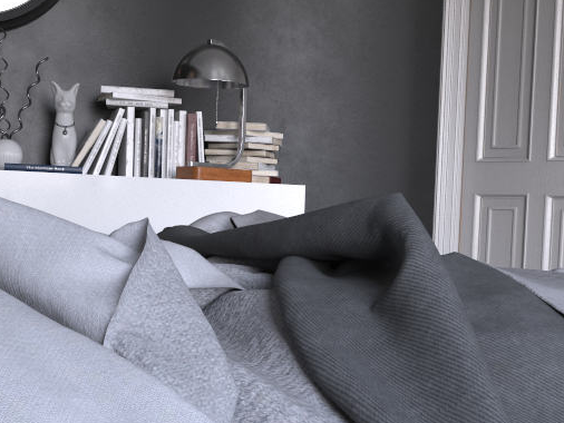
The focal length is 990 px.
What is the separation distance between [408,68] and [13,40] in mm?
1911

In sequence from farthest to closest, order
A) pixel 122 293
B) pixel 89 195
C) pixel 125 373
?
pixel 89 195 → pixel 122 293 → pixel 125 373

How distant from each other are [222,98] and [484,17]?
143 centimetres

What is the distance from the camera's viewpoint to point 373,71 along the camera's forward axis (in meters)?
5.02

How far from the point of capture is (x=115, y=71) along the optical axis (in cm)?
463

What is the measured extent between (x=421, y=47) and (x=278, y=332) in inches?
166

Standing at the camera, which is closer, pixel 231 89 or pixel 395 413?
pixel 395 413

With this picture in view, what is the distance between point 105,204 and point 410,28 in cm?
197

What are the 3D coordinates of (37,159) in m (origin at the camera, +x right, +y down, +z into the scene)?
(-1.09, -0.23, 4.53)

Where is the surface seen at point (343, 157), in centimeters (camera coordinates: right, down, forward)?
(31, -27, 497)

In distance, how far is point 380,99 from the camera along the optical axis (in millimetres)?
5029

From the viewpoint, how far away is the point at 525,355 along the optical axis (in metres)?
0.98

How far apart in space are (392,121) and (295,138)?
0.53m

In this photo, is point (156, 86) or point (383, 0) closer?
point (156, 86)

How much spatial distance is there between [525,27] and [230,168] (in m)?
1.73

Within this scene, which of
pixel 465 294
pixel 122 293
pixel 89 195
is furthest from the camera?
pixel 89 195

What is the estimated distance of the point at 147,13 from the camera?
4.67m

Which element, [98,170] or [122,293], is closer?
[122,293]

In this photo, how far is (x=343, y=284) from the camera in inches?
44.6

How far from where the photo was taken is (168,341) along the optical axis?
93cm

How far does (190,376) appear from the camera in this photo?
0.89 meters

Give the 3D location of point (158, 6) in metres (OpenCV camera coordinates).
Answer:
(-0.56, -0.95, 4.68)

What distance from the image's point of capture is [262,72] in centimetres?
484
